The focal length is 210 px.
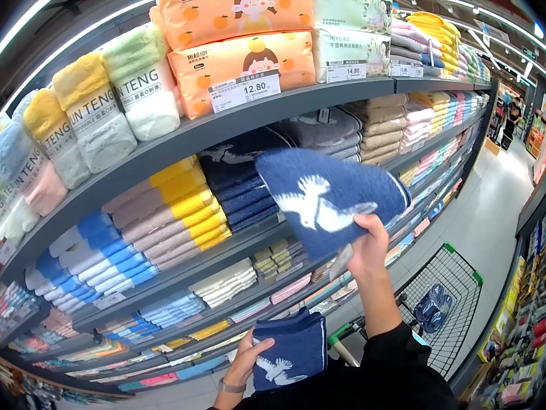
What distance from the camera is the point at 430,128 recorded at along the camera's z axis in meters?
0.607

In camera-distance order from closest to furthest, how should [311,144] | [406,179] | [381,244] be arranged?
[381,244]
[311,144]
[406,179]

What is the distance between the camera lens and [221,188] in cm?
37.7

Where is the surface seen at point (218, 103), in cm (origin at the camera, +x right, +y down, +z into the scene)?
(-7.2, -13.6, 25.0)

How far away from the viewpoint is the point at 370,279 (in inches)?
11.47

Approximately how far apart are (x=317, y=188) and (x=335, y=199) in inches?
1.06

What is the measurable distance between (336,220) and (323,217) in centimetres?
1.8

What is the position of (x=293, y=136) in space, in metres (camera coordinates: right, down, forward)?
(0.043, -0.144, 0.423)

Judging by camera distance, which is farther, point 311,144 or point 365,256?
point 311,144

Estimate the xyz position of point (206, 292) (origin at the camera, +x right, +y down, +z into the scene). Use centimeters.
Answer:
(-19.3, 25.1, 55.4)

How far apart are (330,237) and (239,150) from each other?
244mm

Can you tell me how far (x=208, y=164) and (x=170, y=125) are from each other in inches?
5.97

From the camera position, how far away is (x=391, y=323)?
30.1 cm

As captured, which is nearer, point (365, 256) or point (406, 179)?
point (365, 256)

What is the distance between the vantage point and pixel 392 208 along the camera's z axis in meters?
0.265

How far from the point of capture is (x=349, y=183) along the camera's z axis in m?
0.266

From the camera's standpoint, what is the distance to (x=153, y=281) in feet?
1.349

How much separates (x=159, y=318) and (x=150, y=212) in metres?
0.423

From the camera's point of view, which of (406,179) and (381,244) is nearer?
(381,244)

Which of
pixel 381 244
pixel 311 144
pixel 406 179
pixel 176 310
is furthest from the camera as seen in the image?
pixel 406 179

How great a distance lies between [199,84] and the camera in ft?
0.746

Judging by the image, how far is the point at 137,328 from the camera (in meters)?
0.502

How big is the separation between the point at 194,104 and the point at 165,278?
376 mm
